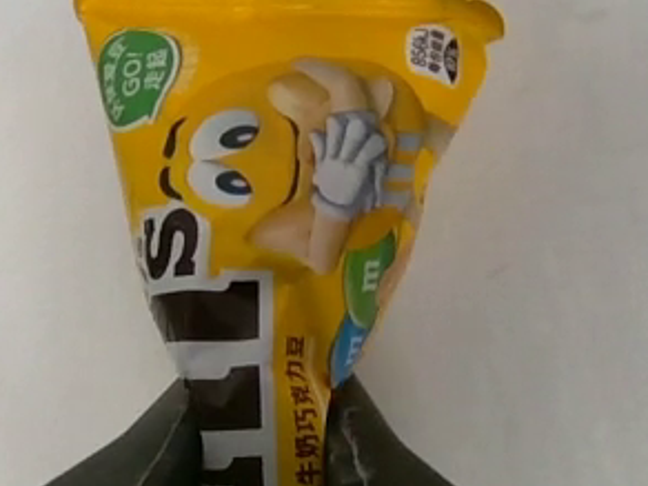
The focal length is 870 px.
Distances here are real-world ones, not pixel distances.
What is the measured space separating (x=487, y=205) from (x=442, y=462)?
0.159 feet

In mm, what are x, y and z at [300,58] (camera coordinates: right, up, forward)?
(-3, 25, 119)

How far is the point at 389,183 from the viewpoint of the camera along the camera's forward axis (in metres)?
0.12

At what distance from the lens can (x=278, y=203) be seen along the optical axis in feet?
0.38

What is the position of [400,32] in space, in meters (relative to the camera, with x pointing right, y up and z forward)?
(0.010, 0.029, 0.121)

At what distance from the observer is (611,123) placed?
148 mm

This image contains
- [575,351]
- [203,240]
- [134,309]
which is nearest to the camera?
[203,240]

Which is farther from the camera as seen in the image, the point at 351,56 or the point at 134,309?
the point at 134,309

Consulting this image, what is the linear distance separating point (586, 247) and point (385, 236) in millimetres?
48

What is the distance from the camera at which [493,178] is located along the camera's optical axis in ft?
0.51

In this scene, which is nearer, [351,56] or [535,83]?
[351,56]

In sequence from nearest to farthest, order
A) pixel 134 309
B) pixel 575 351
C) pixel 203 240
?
pixel 203 240
pixel 575 351
pixel 134 309

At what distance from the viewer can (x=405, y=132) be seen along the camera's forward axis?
0.395ft

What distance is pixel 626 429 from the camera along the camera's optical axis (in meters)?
0.15

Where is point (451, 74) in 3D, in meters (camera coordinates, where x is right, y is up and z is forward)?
(0.018, 0.023, 0.123)

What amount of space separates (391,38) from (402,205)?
0.02 meters

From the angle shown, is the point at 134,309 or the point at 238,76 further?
the point at 134,309

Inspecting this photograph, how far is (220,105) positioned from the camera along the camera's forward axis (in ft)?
0.39

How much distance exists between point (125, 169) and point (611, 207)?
0.08 meters

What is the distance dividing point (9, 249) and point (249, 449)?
10.3 centimetres

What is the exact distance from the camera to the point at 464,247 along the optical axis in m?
0.16

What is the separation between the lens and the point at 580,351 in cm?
15.1

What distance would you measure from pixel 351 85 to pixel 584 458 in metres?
0.08
